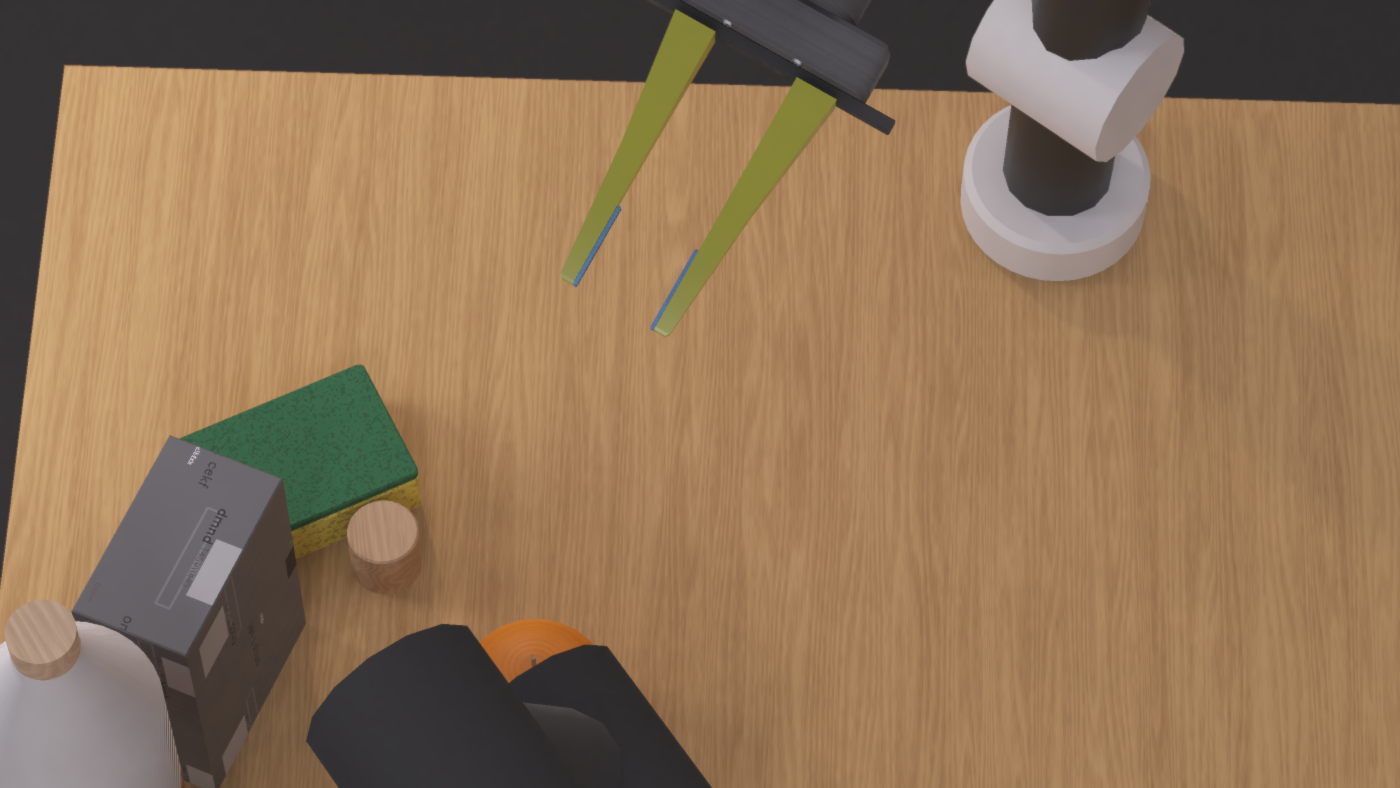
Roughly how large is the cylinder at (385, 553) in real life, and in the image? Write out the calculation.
Physical size: about 4.7 cm
Endpoints: (379, 501), (390, 593)
Apparent size = sqrt((390 - 379)^2 + (593 - 501)^2) = 93 px
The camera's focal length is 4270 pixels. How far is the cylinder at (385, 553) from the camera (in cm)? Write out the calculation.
Distance = focal length * physical size / apparent size = 4270 * 4.7 / 93 = 215.8 cm
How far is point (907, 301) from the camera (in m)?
2.237
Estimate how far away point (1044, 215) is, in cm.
222.2
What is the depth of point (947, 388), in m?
2.211
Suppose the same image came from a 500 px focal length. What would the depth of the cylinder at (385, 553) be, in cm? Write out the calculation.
Distance = focal length * physical size / apparent size = 500 * 4.7 / 93 = 25.3 cm
